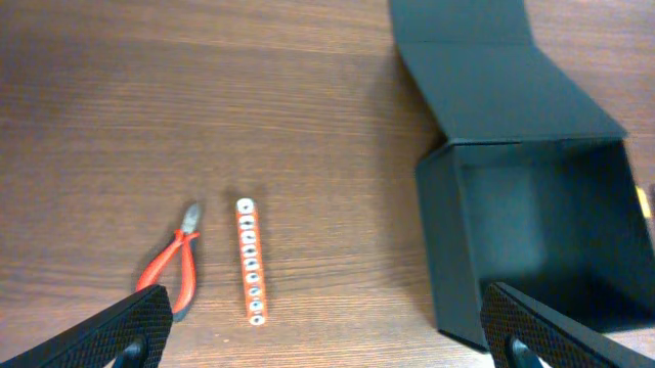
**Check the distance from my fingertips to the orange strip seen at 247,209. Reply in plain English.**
Distance from the fingertips to the orange strip seen at 247,209: 24.1cm.

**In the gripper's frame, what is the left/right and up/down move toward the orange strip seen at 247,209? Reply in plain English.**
It's 7.9cm left and 9.1cm down.

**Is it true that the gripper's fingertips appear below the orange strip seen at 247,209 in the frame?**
Yes.

